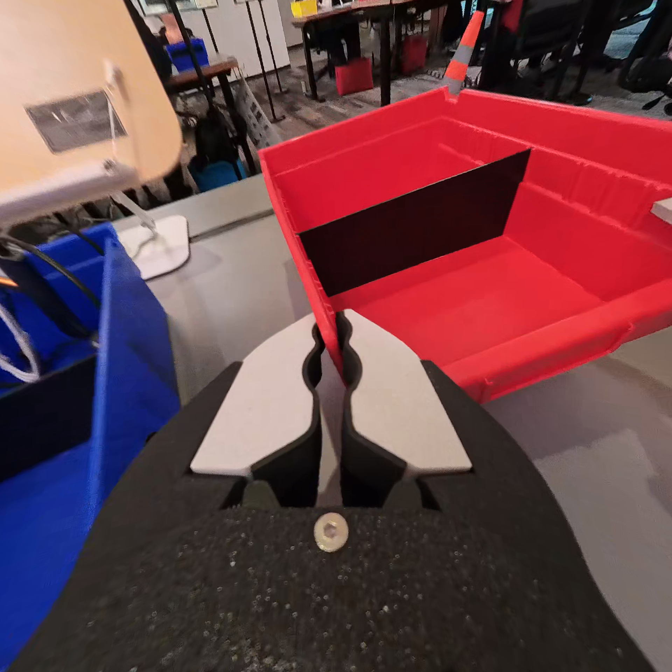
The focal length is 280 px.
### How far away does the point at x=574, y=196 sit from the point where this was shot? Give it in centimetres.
20.1 cm

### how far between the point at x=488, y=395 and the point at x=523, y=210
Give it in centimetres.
19.1 cm

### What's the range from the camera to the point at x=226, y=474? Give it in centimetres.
6.2 cm

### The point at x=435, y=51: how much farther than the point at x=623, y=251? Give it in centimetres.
405.0 cm

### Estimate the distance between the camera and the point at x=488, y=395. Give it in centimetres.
14.3 cm

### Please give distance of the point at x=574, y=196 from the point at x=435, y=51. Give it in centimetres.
594.8 cm

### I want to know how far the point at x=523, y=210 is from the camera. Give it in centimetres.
24.3 cm

